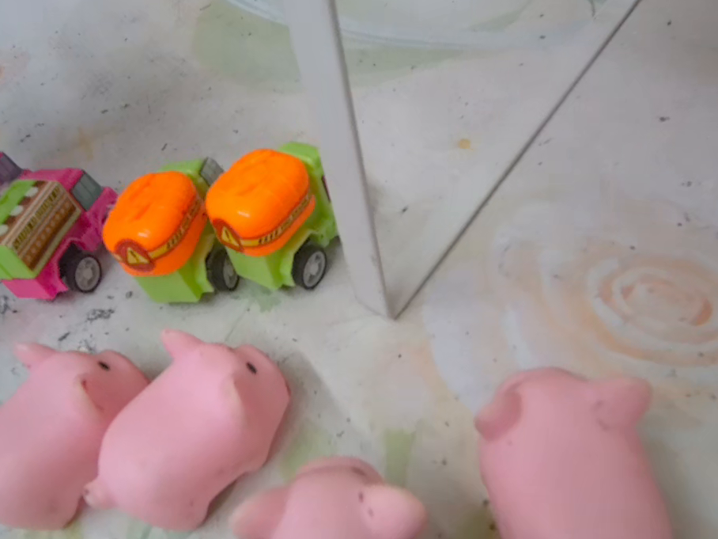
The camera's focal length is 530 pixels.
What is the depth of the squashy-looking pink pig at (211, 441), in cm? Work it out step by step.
Physical size: about 3.5 cm
Edges: (125, 408), (264, 462)
Size in the image = sqrt((264 - 125)^2 + (462 - 408)^2) = 149 px
Depth = focal length * physical size / size in the image = 530 * 3.5 / 149 = 12.4 cm
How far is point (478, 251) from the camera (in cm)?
16.6
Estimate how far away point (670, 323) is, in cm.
13.9
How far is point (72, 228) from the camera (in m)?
0.18
